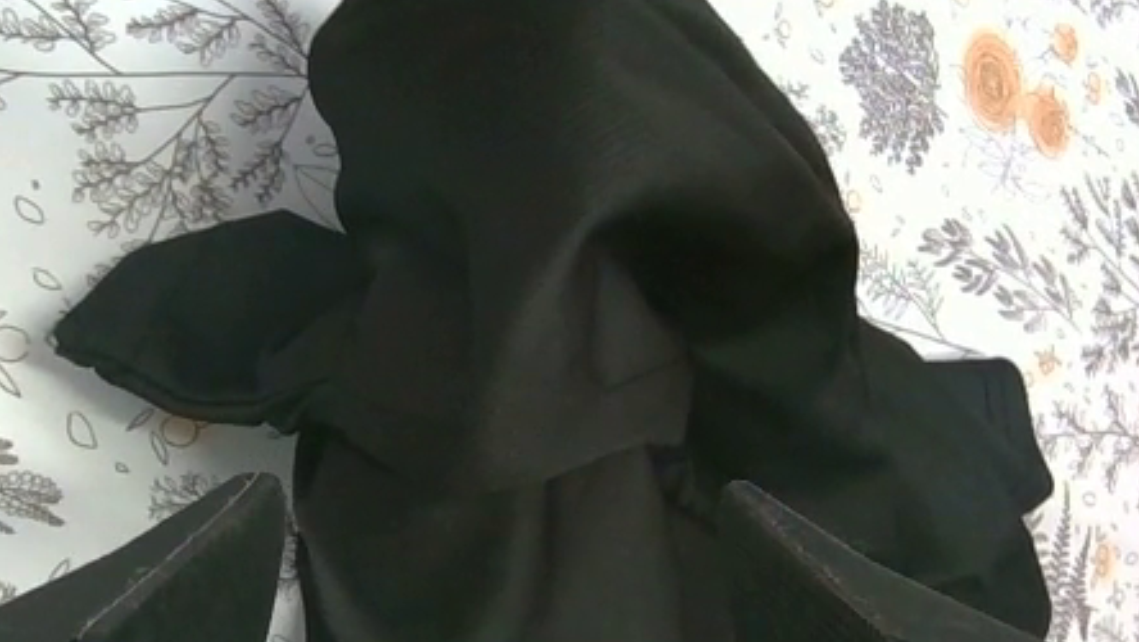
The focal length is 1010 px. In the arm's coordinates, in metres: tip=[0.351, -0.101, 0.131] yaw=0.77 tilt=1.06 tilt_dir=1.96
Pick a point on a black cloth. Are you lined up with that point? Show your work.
Black cloth: at (575, 319)
Going straight down, the gripper lands at: (327, 489)
Gap right in the image ~ 0.021 m
Gap up in the image ~ 0.029 m
Image right, in the arm's axes = (cos(yaw), sin(yaw)) = (cos(0.77), sin(0.77)) = (0.718, 0.696)
Image up, in the arm's axes = (-sin(yaw), cos(yaw)) = (-0.696, 0.718)
Move = gap right * image right + gap up * image up = 0.021 * (0.718, 0.696) + 0.029 * (-0.696, 0.718) = (-0.005, 0.035) m
New position = tip + move = (0.351, -0.101) + (-0.005, 0.035) = (0.346, -0.066) m
Length of the move = sqrt((-0.005)**2 + 0.035**2) = 0.035 m
Lined up (within 0.02 m)? 0.035 >= 0.02, so no
